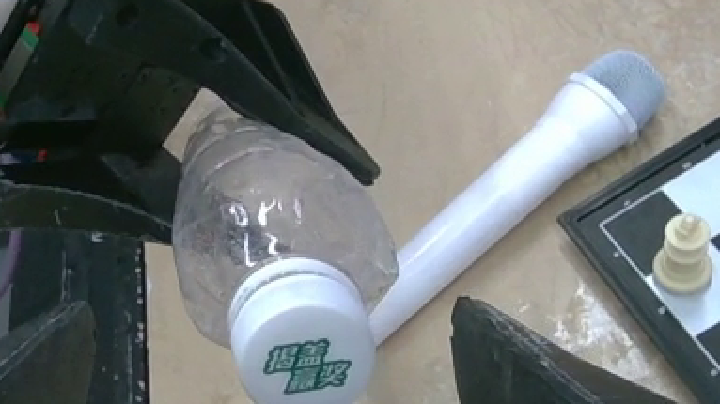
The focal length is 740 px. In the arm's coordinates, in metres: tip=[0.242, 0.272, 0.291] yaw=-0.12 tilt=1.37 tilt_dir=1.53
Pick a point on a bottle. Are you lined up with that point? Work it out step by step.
Bottle: at (284, 248)
Spot straight below the gripper: (269, 316)
Error right in the image ≈ -0.004 m
Error up in the image ≈ 0.025 m
Image right, in the arm's axes = (cos(yaw), sin(yaw)) = (cos(-0.12), sin(-0.12)) = (0.993, -0.120)
Image up, in the arm's axes = (-sin(yaw), cos(yaw)) = (0.120, 0.993)
Move = error right × image right + error up × image up = -0.004 × (0.993, -0.120) + 0.025 × (0.120, 0.993) = (-0.001, 0.025) m
Target = tip + move = (0.242, 0.272) + (-0.001, 0.025) = (0.241, 0.297) m
Distance to move = √((-0.001)² + 0.025²) = 0.025 m
Lined up (within 0.02 m)? 0.025 ≥ 0.02, so no
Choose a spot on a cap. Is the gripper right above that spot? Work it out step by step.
Cap: at (296, 318)
Spot straight below the gripper: (269, 316)
Error right in the image ≈ 0.006 m
Error up in the image ≈ -0.001 m
Image right, in the arm's axes = (cos(yaw), sin(yaw)) = (cos(-0.12), sin(-0.12)) = (0.993, -0.120)
Image up, in the arm's axes = (-sin(yaw), cos(yaw)) = (0.120, 0.993)
Move = error right × image right + error up × image up = 0.006 × (0.993, -0.120) + (-0.001) × (0.120, 0.993) = (0.006, -0.002) m
Target = tip + move = (0.242, 0.272) + (0.006, -0.002) = (0.248, 0.270) m
Distance to move = √(0.006² + (-0.002)²) = 0.006 m
Lined up (within 0.02 m)? 0.006 < 0.02, so yes
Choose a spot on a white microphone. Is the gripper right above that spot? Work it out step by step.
White microphone: at (606, 102)
Spot straight below the gripper: (269, 316)
Error right in the image ≈ 0.095 m
Error up in the image ≈ 0.181 m
Image right, in the arm's axes = (cos(yaw), sin(yaw)) = (cos(-0.12), sin(-0.12)) = (0.993, -0.120)
Image up, in the arm's axes = (-sin(yaw), cos(yaw)) = (0.120, 0.993)
Move = error right × image right + error up × image up = 0.095 × (0.993, -0.120) + 0.181 × (0.120, 0.993) = (0.116, 0.168) m
Target = tip + move = (0.242, 0.272) + (0.116, 0.168) = (0.358, 0.440) m
Distance to move = √(0.116² + 0.168²) = 0.204 m
Lined up (within 0.02 m)? 0.204 ≥ 0.02, so no
